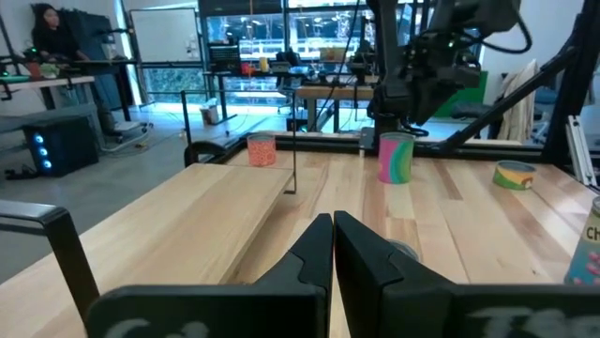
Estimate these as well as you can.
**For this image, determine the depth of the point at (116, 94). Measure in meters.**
3.78 m

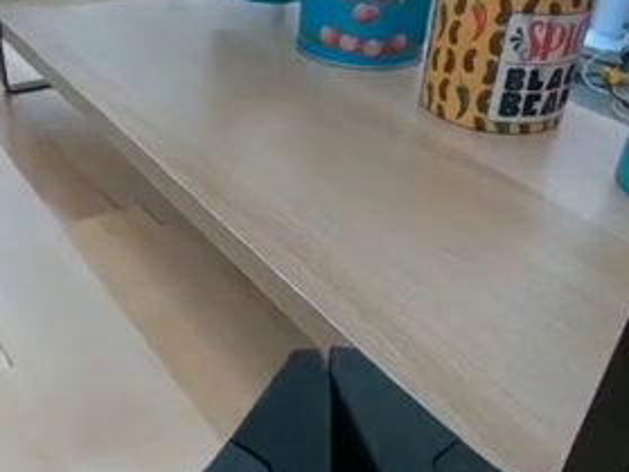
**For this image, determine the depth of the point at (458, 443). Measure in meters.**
0.08 m

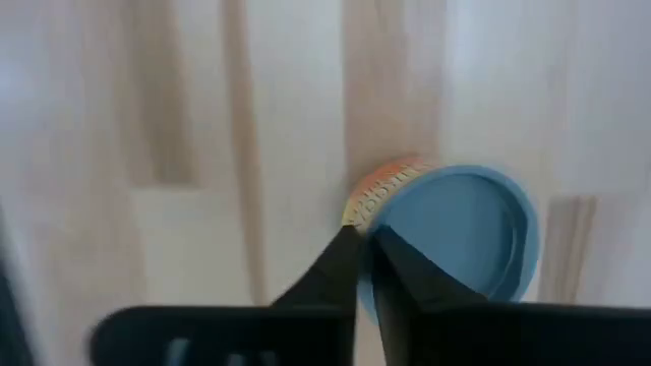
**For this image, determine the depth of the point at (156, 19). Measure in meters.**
0.12 m

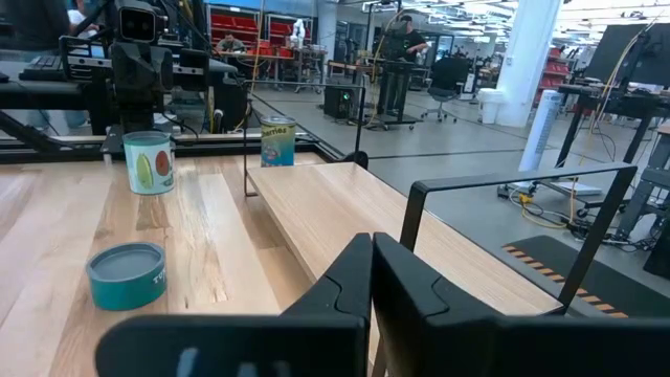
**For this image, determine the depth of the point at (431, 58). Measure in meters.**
4.79 m

